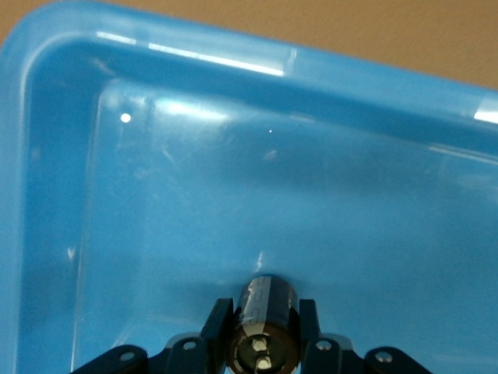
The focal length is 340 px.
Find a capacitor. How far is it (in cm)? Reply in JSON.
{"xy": [262, 351], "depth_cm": 13.5}
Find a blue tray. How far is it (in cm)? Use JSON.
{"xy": [183, 160], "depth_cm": 16.2}
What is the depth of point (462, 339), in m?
0.179
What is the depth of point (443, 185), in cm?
16.3
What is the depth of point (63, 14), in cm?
12.3
